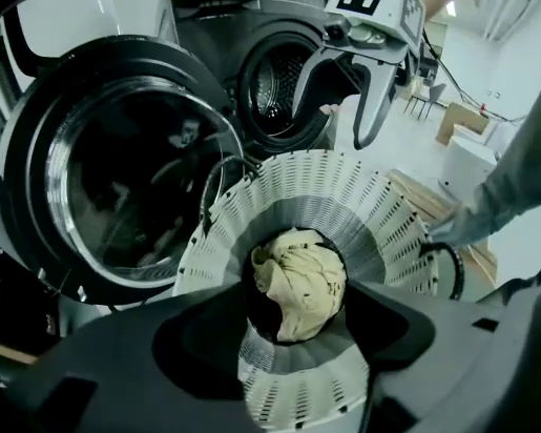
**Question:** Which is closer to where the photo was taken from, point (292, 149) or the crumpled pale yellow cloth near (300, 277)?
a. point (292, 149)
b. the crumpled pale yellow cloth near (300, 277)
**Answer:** b

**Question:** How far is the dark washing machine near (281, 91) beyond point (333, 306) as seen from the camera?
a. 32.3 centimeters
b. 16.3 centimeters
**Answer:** a

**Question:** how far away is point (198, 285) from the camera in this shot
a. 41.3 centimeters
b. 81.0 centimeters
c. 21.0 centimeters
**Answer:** c

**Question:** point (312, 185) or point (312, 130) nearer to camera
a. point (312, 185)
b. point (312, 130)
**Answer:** a

